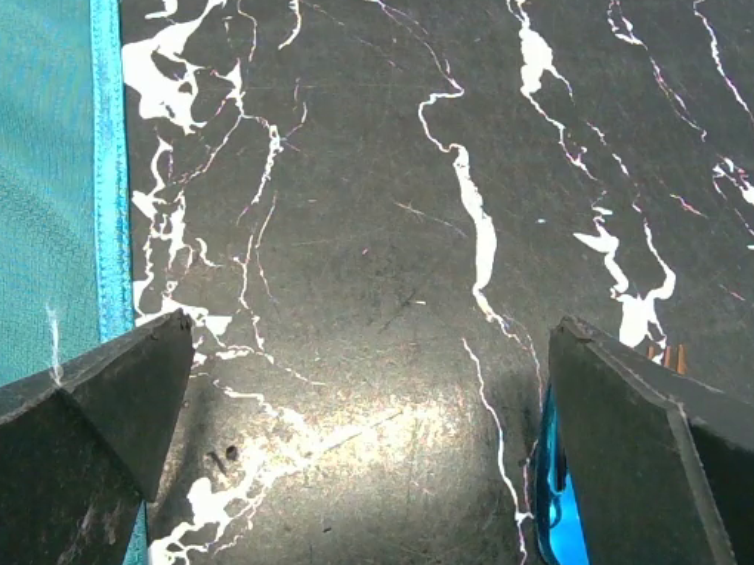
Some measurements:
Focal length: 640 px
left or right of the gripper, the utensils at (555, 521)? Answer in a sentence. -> The side of the gripper that the utensils at (555, 521) is on is the right.
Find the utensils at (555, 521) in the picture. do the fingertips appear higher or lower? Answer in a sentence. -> The fingertips are higher in the picture.
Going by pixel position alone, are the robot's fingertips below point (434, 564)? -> No.
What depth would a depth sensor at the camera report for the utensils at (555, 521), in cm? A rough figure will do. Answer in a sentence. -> The utensils at (555, 521) lies at roughly 16 cm from the camera.
